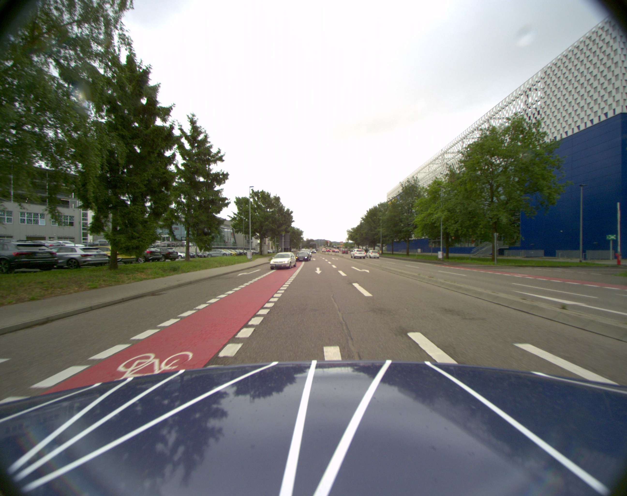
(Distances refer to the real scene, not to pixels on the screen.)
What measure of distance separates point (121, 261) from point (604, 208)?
50.7 meters

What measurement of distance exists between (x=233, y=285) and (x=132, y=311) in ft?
14.6

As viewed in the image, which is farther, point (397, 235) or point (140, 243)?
point (397, 235)

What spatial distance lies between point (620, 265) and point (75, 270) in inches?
1700

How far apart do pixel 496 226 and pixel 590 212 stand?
46.3 feet

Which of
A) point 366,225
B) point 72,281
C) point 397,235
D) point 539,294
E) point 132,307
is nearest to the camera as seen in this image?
point 132,307

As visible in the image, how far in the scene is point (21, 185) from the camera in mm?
6738

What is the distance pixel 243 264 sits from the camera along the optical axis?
1000 inches

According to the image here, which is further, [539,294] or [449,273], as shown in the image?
[449,273]

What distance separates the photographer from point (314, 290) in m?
9.12

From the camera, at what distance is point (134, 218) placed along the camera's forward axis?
35.8 ft

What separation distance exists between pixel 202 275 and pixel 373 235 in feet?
195

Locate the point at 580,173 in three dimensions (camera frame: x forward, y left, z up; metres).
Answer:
(29.26, -35.30, 10.17)

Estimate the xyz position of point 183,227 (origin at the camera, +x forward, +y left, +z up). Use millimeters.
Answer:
(18460, 10969, 1919)

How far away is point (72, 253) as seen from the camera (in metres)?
13.5

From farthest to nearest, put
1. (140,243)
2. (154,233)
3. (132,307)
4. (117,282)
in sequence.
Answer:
(154,233), (140,243), (117,282), (132,307)

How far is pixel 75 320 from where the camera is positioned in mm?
5822

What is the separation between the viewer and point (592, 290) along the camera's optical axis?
937cm

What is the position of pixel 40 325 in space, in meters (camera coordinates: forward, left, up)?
(5.12, 6.37, -1.75)

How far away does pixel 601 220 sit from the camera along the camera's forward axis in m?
27.1

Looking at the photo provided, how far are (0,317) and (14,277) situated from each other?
6948 millimetres

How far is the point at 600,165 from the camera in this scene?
2709 cm

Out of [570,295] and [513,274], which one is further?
[513,274]
